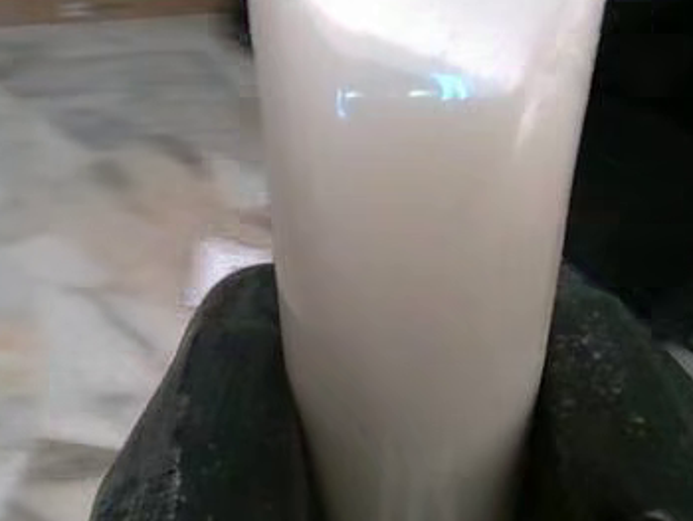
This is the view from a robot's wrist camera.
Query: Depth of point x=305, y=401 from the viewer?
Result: 6 cm
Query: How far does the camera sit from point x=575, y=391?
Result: 6 cm
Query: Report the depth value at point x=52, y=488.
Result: 97 cm
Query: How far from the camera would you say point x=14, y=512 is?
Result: 94 cm
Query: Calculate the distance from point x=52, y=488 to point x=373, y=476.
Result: 101 cm
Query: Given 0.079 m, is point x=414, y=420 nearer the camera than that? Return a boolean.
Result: true
